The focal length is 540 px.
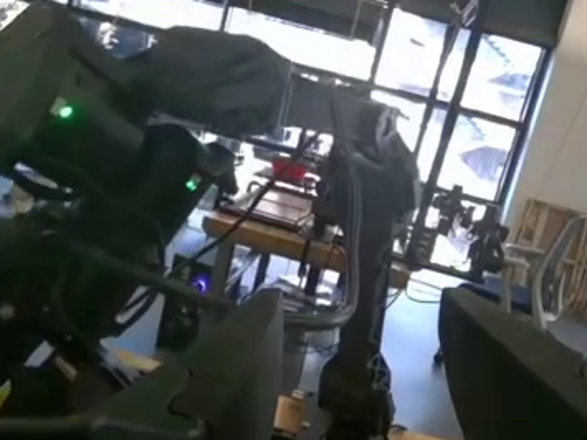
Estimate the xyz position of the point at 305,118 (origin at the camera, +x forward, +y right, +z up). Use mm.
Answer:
(375, 9, 71)

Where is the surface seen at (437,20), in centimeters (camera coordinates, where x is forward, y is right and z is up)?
(436.0, 119.6, 165.2)

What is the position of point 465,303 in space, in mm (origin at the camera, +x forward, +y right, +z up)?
(95, 31, -15)

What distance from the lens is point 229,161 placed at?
0.329 metres

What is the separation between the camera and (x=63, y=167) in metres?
0.260

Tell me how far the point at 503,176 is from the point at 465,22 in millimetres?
2755

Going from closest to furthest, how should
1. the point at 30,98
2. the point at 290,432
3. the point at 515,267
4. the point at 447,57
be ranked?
the point at 30,98, the point at 290,432, the point at 515,267, the point at 447,57

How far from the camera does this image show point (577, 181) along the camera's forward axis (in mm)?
4052

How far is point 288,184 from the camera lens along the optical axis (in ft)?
8.241

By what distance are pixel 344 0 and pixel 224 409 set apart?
188.97 inches

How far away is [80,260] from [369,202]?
0.973 feet

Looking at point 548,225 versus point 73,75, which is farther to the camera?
point 548,225

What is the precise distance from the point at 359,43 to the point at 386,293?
4.245 m

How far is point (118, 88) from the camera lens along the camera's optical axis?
10.55 inches

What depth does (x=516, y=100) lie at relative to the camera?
431.5 centimetres

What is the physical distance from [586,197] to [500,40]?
144.8cm

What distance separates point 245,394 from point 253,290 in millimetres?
3087

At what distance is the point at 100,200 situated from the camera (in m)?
0.283

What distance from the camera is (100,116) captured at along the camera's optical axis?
25.7 cm

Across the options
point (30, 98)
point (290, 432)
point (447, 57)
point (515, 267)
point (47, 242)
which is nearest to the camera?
point (30, 98)

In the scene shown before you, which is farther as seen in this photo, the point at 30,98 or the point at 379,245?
the point at 379,245

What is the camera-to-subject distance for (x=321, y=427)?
2.413ft

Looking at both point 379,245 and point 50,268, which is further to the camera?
point 379,245
